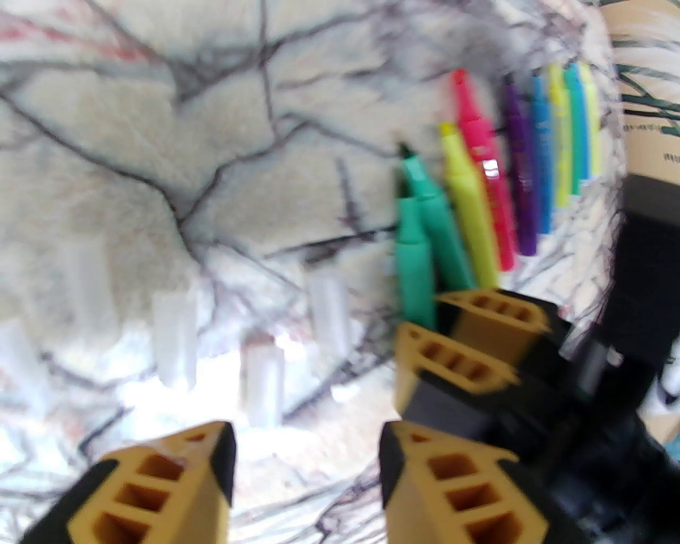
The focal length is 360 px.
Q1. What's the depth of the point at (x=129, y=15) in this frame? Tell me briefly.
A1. The depth is 3.4 inches.

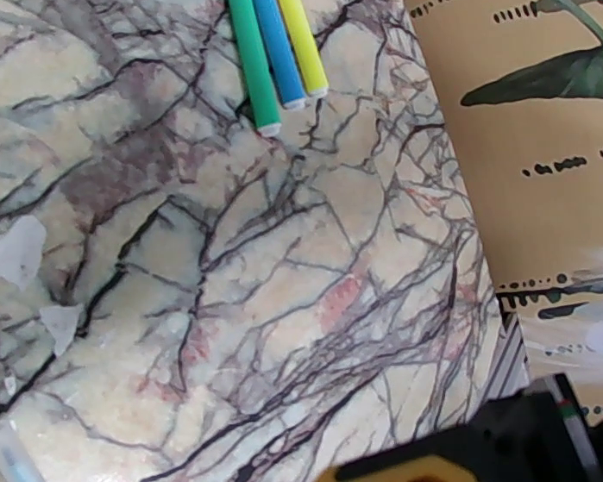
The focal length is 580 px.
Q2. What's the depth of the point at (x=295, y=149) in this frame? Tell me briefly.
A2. The depth is 15.4 inches.

